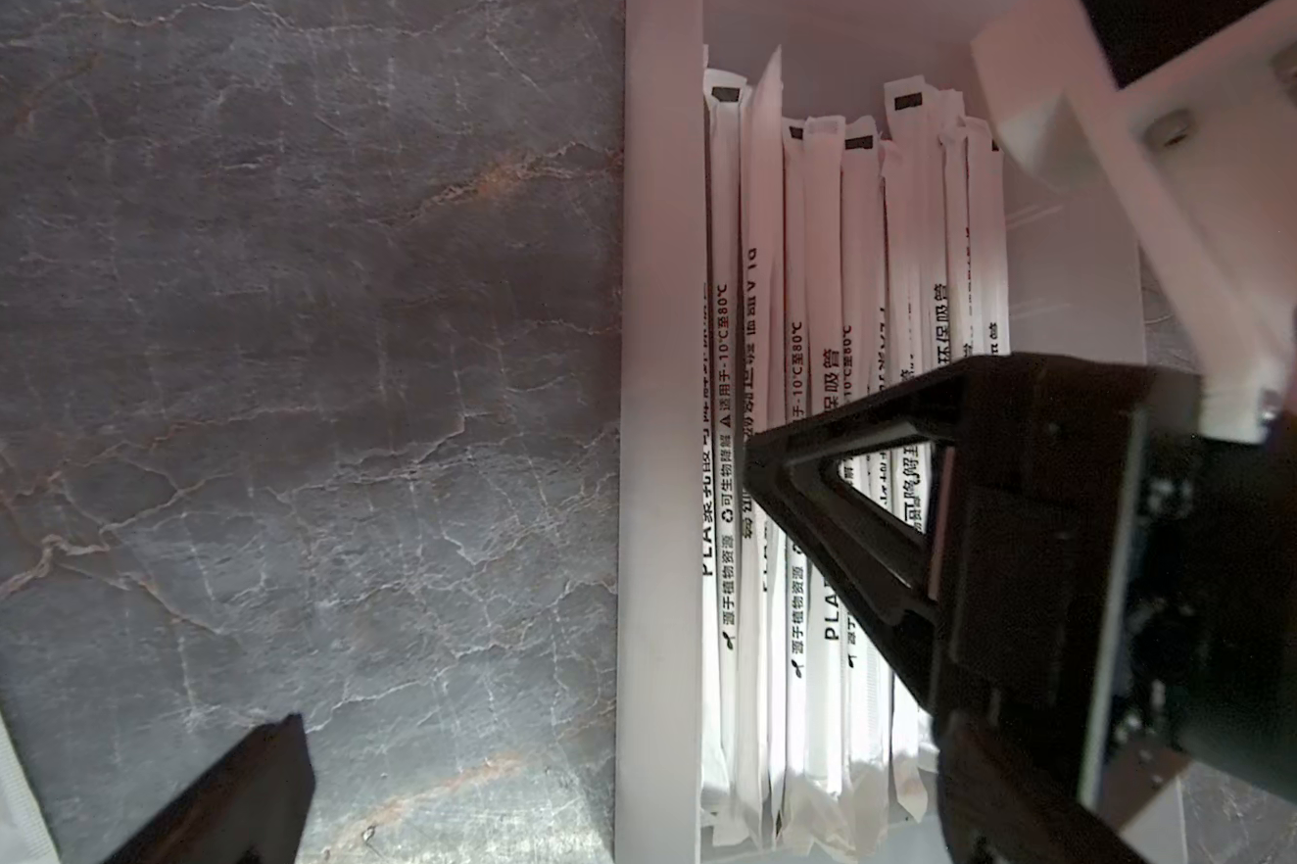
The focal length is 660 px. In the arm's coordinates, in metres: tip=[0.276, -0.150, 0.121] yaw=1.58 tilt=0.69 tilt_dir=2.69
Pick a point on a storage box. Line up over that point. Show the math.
Storage box: at (883, 24)
Spot straight below the gripper: (491, 606)
Error right in the picture ≈ 0.152 m
Error up in the picture ≈ 0.206 m
Picture right, in the arm's axes = (cos(yaw), sin(yaw)) = (cos(1.58), sin(1.58)) = (-0.009, 1.000)
Picture up, in the arm's axes = (-sin(yaw), cos(yaw)) = (-1.000, -0.009)
Move = error right * picture right + error up * picture up = 0.152 * (-0.009, 1.000) + 0.206 * (-1.000, -0.009) = (-0.207, 0.150) m
Goal = tip + move = (0.276, -0.150) + (-0.207, 0.150) = (0.069, 0.000) m
Length of the move = sqrt((-0.207)^2 + 0.150^2) = 0.256 m
Already lined up (within 0.02 m)? 0.256 >= 0.02, so no
